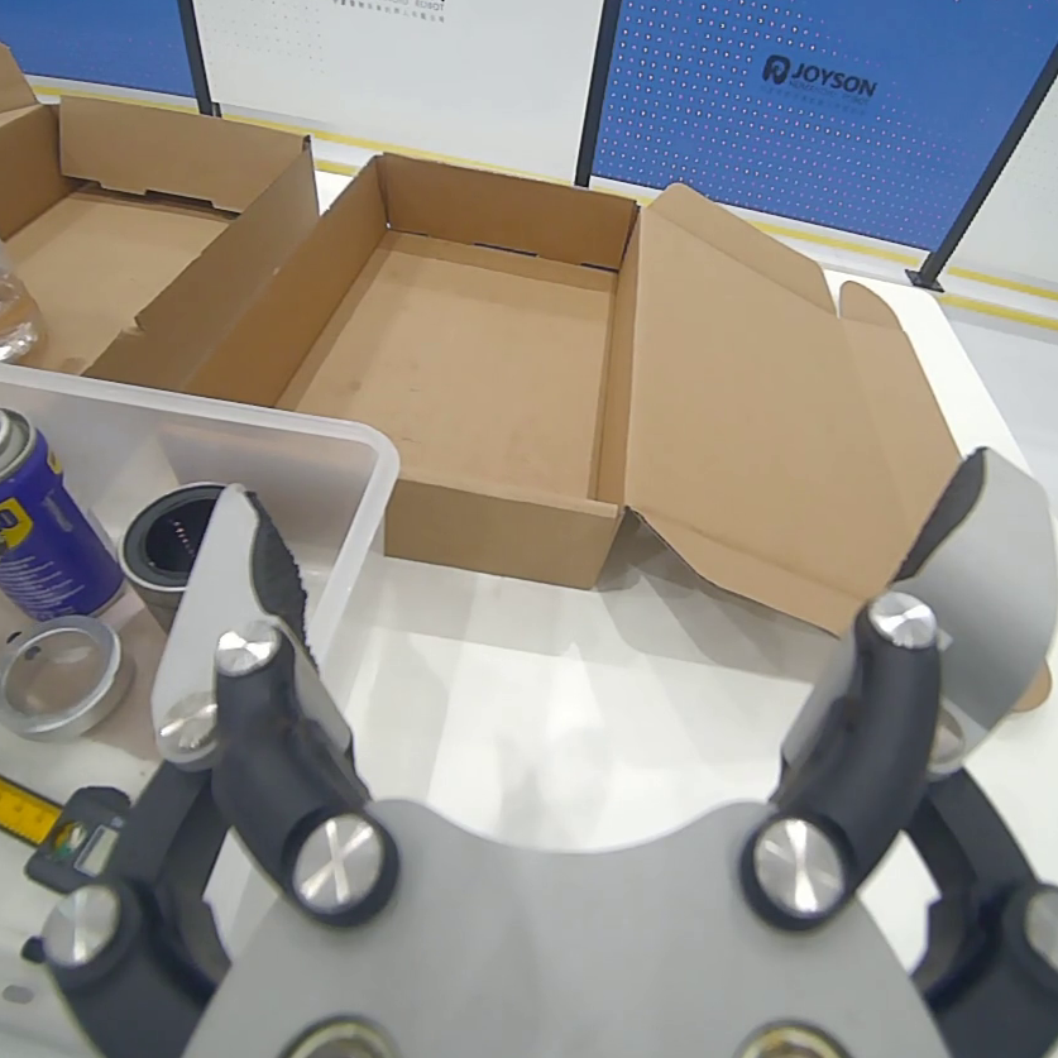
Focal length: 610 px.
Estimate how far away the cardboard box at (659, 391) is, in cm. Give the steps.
Actual span ≈ 52.9 cm
Opposite edges: (151, 305), (953, 442)
Span in the image = √((953 - 151)² + (442 - 305)²) = 814 px
Depth = focal length × actual span / span in the image = 610 × 52.9 / 814 = 39.6 cm
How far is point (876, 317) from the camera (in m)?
0.535
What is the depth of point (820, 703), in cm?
8.3
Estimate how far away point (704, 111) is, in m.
2.138
